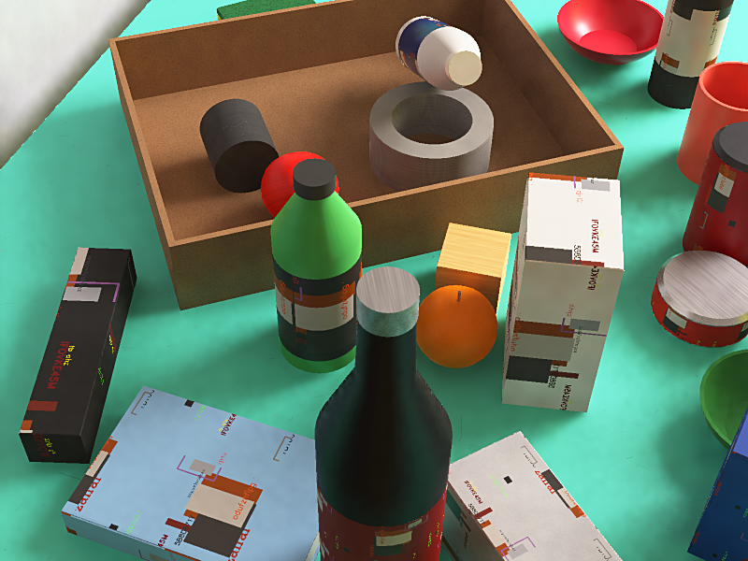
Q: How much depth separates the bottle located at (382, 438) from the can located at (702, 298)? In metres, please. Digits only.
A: 0.316
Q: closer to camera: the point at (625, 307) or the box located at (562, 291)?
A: box located at (562, 291)
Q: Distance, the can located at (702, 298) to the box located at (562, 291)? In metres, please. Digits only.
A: 0.189
